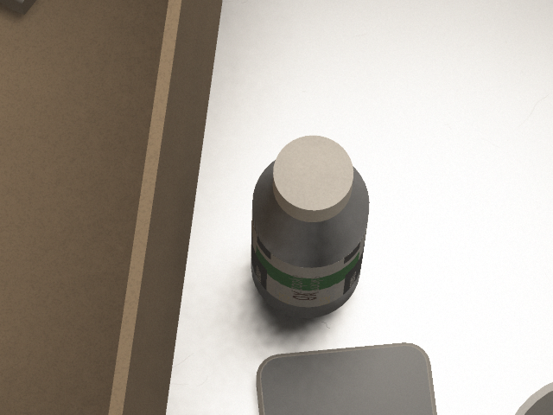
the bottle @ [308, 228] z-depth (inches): 38.3
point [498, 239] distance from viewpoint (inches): 42.0
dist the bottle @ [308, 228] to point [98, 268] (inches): 4.8
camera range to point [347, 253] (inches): 39.1
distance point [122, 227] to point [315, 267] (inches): 4.2
